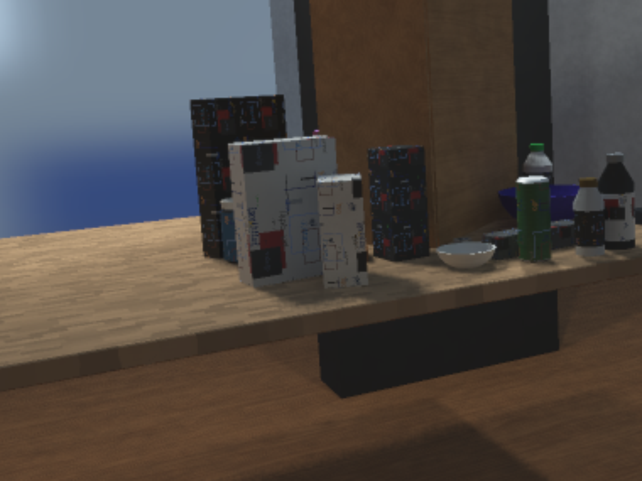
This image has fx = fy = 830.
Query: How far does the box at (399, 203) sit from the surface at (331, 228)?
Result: The Euclidean distance from the surface at (331, 228) to the box at (399, 203) measures 0.19 m.
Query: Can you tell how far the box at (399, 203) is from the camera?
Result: In camera coordinates, the box at (399, 203) has a depth of 1.37 m.
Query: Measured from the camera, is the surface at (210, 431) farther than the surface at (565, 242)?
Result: yes
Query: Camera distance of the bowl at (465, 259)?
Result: In camera coordinates, the bowl at (465, 259) has a depth of 1.27 m.
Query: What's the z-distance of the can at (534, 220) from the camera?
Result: The z-distance from the camera to the can at (534, 220) is 1.28 m.
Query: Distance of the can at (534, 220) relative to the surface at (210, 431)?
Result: The surface at (210, 431) and the can at (534, 220) sit about 1.65 m from each other.
